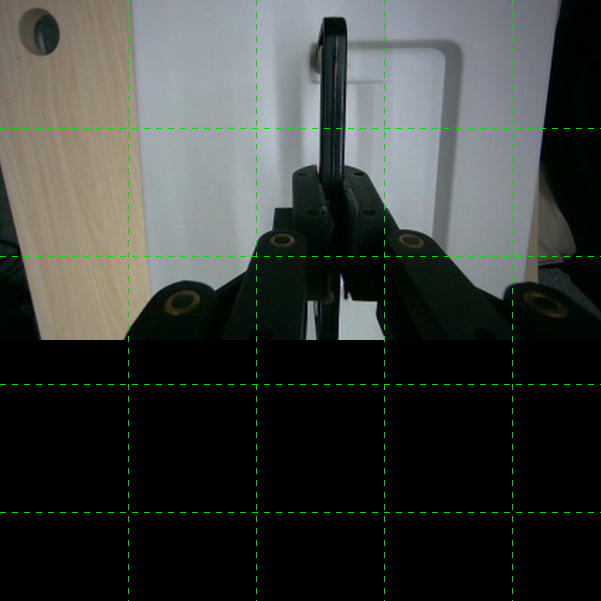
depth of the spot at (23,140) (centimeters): 36.2
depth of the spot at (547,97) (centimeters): 35.7
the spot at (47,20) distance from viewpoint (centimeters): 34.2
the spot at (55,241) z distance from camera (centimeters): 37.8
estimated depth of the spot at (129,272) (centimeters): 37.3
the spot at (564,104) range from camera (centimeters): 34.0
